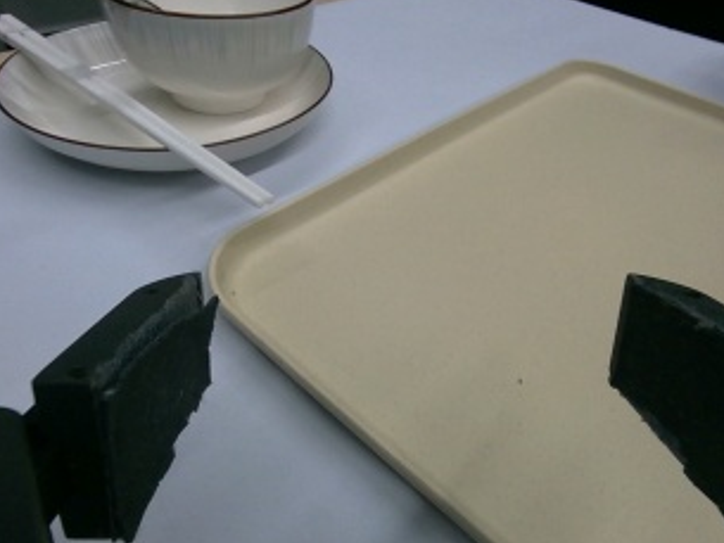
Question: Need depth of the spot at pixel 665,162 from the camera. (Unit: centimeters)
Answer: 32.9 centimeters

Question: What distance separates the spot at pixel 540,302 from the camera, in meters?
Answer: 0.226 meters

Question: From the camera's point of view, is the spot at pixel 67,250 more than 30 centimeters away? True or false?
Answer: False

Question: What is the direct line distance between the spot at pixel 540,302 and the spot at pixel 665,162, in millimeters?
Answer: 178 millimeters

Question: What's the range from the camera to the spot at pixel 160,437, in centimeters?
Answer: 7.7 centimeters

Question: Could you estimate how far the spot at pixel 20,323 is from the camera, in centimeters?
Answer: 20.0 centimeters

